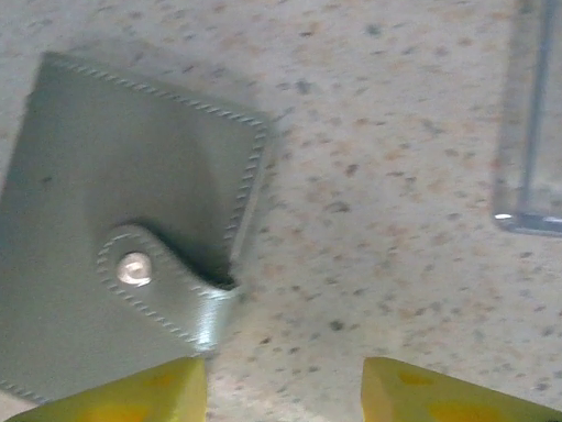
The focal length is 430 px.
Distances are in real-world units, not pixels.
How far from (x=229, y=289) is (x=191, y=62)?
7.3 cm

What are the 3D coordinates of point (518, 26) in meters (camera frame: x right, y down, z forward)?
(0.069, -0.053, 0.125)

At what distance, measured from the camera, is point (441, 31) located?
128mm

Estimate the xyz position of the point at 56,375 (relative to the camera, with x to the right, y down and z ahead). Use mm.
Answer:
(-70, 51, 132)

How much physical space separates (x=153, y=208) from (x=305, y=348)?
66 millimetres

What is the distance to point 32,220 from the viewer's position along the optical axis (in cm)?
14.4

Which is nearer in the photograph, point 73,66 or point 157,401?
point 157,401

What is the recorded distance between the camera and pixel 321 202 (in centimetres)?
13.3

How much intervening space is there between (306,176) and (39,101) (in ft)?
0.306

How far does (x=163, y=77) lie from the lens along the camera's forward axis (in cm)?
13.8

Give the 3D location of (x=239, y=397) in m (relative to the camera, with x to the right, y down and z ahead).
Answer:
(-0.014, 0.060, 0.138)

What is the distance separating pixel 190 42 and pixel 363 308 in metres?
0.100

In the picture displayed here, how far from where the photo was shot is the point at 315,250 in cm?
13.4

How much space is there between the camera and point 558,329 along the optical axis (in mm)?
126

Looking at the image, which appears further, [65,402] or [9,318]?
[9,318]

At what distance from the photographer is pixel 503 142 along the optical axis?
0.415ft

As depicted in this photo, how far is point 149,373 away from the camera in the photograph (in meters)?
0.082

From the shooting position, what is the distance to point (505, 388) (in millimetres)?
128

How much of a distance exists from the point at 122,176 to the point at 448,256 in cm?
10.6

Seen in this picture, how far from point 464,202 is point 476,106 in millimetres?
29

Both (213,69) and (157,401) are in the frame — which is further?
(213,69)
